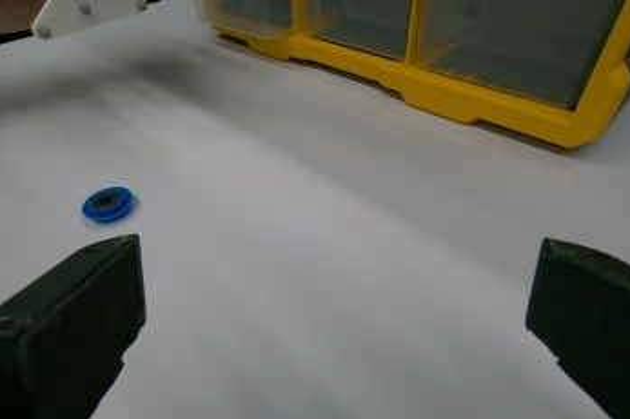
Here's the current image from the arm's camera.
**Question:** Should the operator aim the camera further right or left to push the organizer at x=529, y=66 out of the frame sooner?
**Answer:** left

**Question:** Is it true that the blue disc is anywhere but the left half of the image?
**Answer:** no

